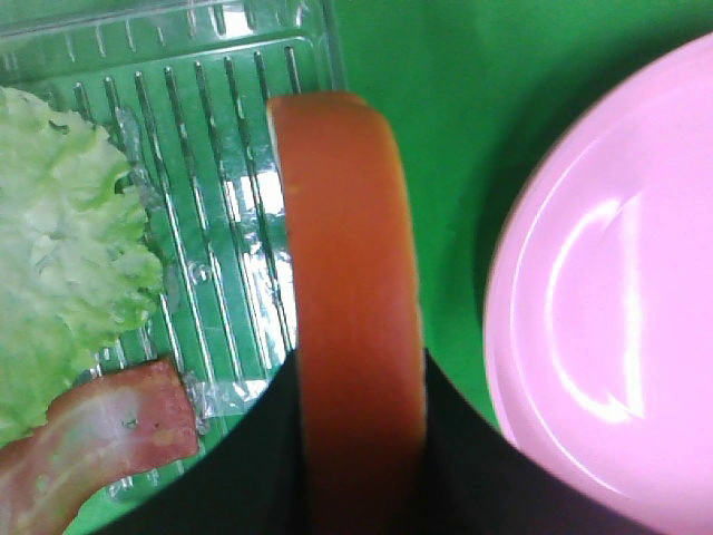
The surface at x=396, y=18 is at a depth of 0.196 meters.
The camera sees the surface at x=371, y=146 at a depth of 0.083 meters.
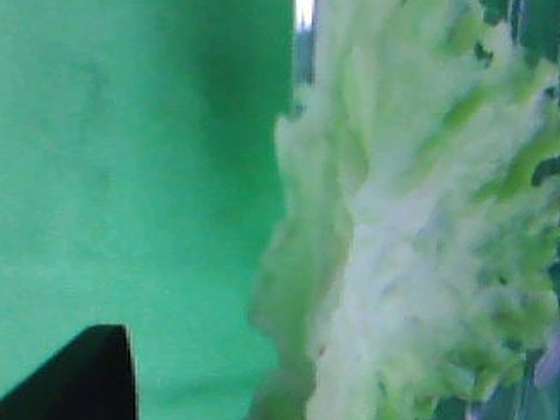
The surface at x=495, y=280 is at a depth of 0.179 meters.
The camera sees the surface at x=141, y=283 at a depth of 0.189 meters.
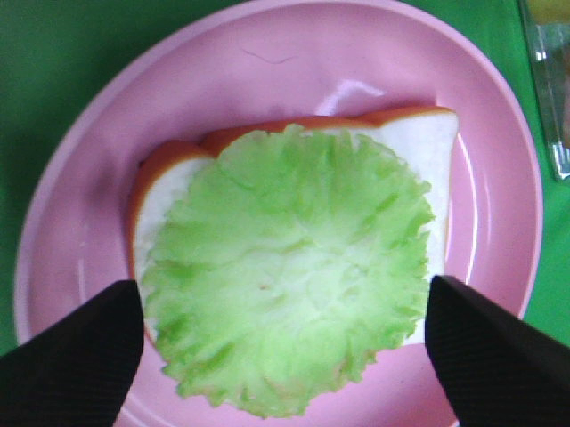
The surface at x=184, y=174 is at a depth of 0.144 meters.
The camera sees the surface at x=352, y=178 at a depth of 0.159 meters.
